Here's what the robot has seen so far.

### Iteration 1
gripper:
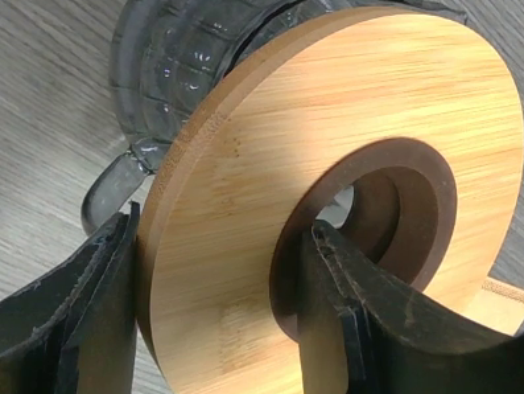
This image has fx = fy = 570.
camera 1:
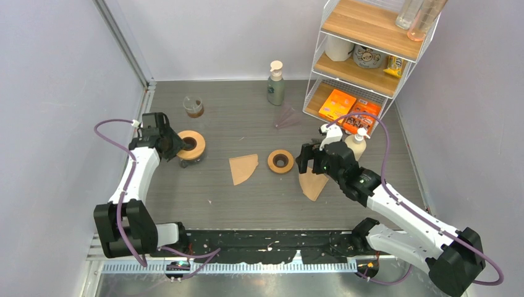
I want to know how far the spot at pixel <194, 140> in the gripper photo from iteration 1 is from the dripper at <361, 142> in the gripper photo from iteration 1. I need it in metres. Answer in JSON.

{"value_m": 0.041}

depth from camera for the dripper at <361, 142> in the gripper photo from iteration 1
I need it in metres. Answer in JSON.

{"value_m": 0.133}


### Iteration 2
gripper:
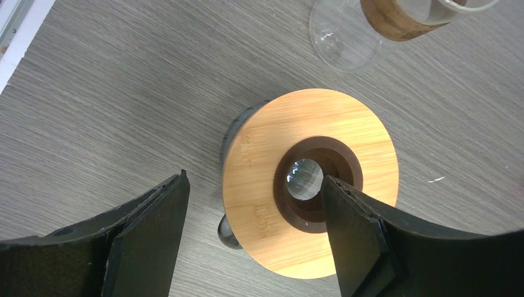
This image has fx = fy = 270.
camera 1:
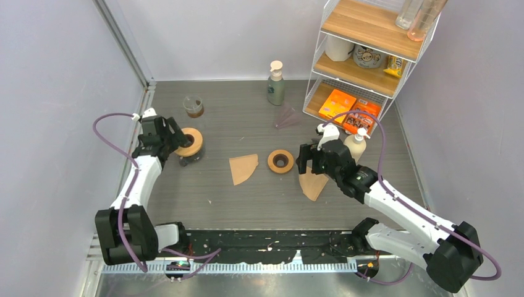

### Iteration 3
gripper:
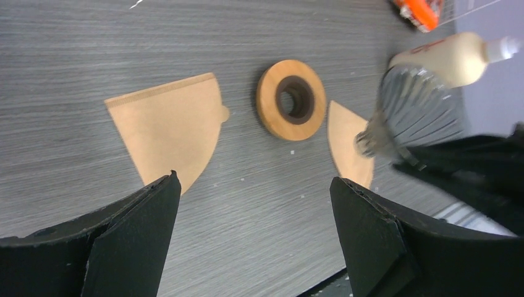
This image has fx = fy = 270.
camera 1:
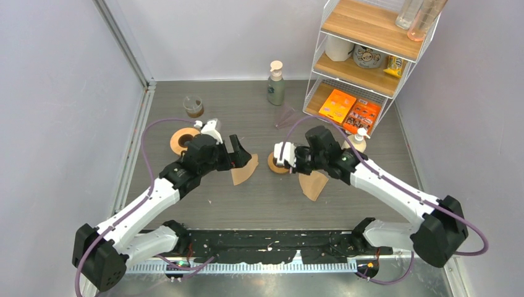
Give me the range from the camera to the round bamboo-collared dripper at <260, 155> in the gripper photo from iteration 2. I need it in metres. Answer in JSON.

{"value_m": 0.157}

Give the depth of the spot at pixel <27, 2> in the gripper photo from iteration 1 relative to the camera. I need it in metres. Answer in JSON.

{"value_m": 0.207}

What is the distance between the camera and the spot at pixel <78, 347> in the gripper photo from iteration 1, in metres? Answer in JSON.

{"value_m": 0.081}

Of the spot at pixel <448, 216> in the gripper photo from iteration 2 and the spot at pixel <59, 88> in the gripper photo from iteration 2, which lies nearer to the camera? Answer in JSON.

{"value": "spot at pixel <59, 88> in the gripper photo from iteration 2"}

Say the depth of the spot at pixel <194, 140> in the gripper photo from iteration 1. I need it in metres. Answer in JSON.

{"value_m": 0.114}

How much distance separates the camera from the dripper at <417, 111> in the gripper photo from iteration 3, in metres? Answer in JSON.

{"value_m": 0.235}

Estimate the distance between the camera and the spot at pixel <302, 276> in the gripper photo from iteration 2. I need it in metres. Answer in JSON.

{"value_m": 0.167}

